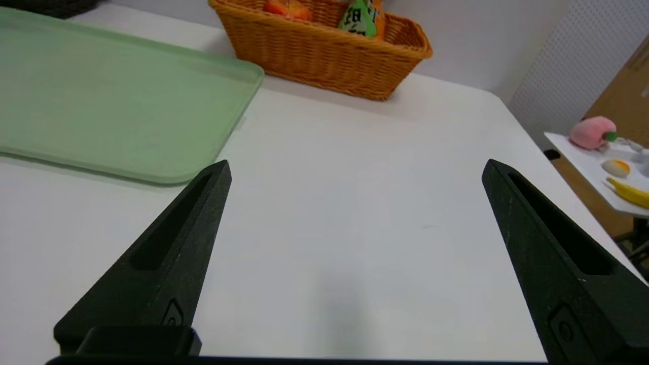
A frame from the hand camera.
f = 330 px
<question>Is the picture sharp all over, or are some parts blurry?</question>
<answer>Fairly clear, slightly soft in the background</answer>
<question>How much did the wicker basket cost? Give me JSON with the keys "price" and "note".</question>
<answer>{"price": null, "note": "The photo doesn't show what the basket cost, so I can't tell."}</answer>
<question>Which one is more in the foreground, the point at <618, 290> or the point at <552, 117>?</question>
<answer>The point at <618, 290></answer>
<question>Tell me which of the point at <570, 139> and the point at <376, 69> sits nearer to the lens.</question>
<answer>The point at <376, 69></answer>
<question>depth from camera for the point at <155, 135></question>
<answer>~0.305 meters</answer>
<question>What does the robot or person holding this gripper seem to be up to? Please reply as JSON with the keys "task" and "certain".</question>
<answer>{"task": "possibly moving items between the basket and the tray, though nothing is held yet", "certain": false}</answer>
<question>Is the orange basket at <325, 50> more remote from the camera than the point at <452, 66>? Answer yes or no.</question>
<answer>No</answer>
